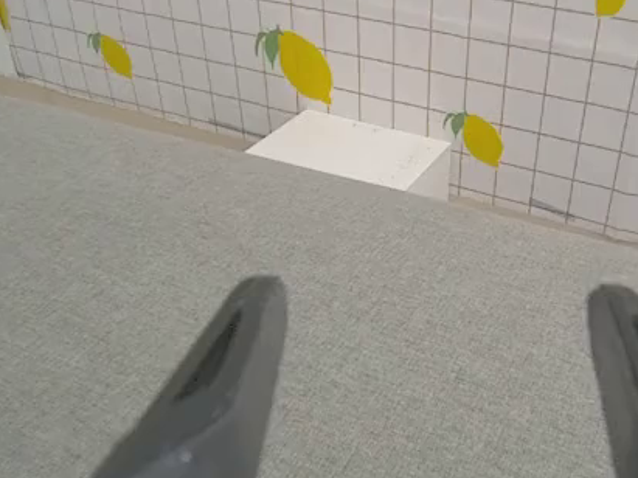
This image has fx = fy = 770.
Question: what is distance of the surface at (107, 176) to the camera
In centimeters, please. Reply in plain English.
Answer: The distance between the lens and the surface at (107, 176) is 47.0 cm.

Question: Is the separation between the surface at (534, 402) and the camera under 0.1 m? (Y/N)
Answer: N.

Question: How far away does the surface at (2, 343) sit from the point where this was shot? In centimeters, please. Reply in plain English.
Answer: From the viewpoint of this photo, the surface at (2, 343) is 33.4 cm away.

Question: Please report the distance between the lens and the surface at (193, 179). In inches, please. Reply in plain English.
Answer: The camera sees the surface at (193, 179) at a depth of 18.4 in.

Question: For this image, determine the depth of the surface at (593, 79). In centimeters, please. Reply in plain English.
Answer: The surface at (593, 79) appears at a camera distance of 84.0 cm.

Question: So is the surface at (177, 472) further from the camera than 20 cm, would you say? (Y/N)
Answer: N.

